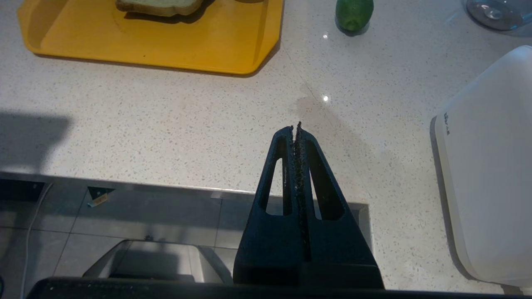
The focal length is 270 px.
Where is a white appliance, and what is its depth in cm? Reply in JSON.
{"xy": [483, 126], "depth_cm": 29.4}
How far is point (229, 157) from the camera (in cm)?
36.5
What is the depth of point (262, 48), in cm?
42.2
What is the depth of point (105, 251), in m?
1.056
